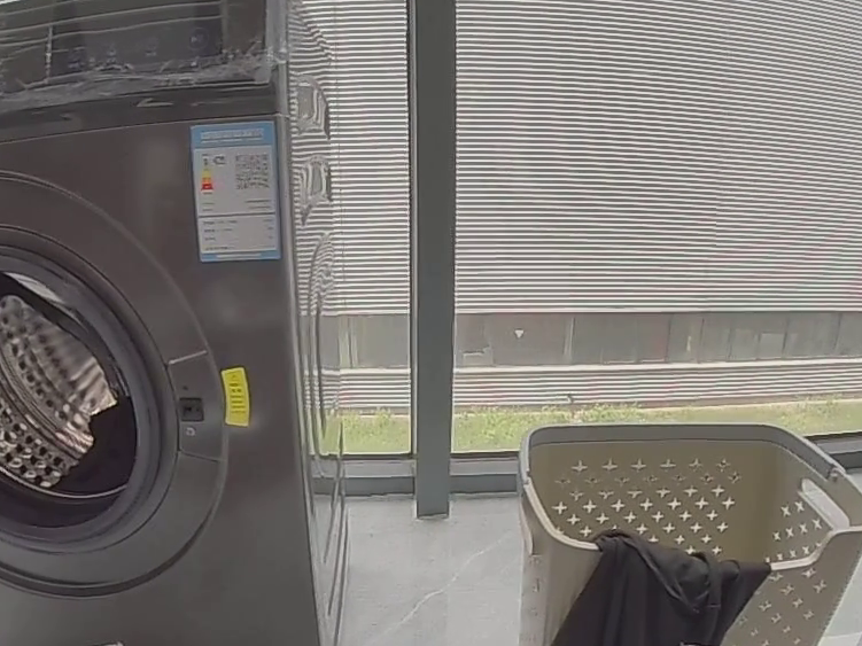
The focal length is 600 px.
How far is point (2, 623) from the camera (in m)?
0.627
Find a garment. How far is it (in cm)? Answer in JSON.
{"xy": [650, 602], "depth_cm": 48.4}
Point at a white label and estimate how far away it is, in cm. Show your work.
Position in the image: (237, 155)
Endpoints: (232, 124), (238, 260)
Apparent span = sqrt((238 - 232)**2 + (260 - 124)**2) = 136 px
Real span ~ 10.9 cm
Distance from the camera = focal length * real span / apparent span = 600 * 10.9 / 136 = 48.1 cm
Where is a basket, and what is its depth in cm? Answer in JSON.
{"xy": [748, 492], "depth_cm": 73.4}
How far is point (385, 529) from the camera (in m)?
1.139
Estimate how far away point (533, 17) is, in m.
0.984
